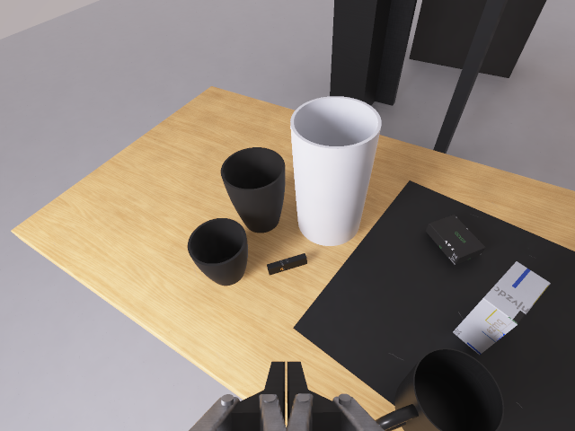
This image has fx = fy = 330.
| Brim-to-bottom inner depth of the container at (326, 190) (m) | 0.18 metres |
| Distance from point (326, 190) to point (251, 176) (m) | 0.15 metres |
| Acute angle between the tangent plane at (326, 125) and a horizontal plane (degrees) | 89 deg |
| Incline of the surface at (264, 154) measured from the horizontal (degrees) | 87 deg |
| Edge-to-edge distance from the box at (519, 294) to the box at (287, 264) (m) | 0.20 metres |
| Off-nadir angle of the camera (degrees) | 40 deg |
